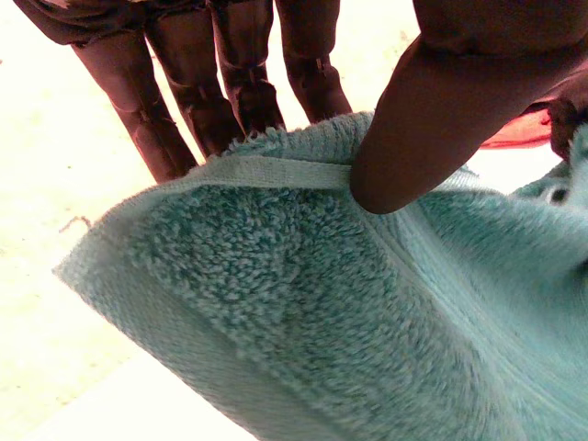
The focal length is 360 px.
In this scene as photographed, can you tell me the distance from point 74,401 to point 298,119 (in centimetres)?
65.2

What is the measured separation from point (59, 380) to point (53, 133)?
386 millimetres

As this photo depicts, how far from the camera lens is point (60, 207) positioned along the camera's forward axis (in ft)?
1.839

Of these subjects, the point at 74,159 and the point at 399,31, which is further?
the point at 399,31

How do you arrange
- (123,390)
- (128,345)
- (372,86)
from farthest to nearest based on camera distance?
1. (372,86)
2. (128,345)
3. (123,390)

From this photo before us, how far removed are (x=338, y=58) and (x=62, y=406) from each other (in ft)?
2.821

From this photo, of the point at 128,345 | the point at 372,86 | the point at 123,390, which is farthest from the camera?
the point at 372,86

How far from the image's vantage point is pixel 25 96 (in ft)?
1.771

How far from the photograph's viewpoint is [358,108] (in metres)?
0.861

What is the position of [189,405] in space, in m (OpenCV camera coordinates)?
(-0.115, 0.199, 0.390)

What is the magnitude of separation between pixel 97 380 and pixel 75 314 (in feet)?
0.381

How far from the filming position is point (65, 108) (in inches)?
22.24

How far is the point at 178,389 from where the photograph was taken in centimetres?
43.4

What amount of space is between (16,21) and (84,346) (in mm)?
509

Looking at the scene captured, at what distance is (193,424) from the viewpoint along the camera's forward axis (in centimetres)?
35.8

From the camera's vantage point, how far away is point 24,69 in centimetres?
53.9

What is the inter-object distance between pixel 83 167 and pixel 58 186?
0.154 ft

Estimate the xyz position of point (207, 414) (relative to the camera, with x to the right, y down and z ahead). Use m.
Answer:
(-0.089, 0.193, 0.361)

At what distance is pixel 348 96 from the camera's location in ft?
2.776

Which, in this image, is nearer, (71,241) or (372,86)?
(71,241)

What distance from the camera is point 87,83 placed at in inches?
22.90

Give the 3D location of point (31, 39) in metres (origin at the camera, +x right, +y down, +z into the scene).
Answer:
(-0.400, -0.281, 0.544)

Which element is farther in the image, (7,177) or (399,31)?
(399,31)
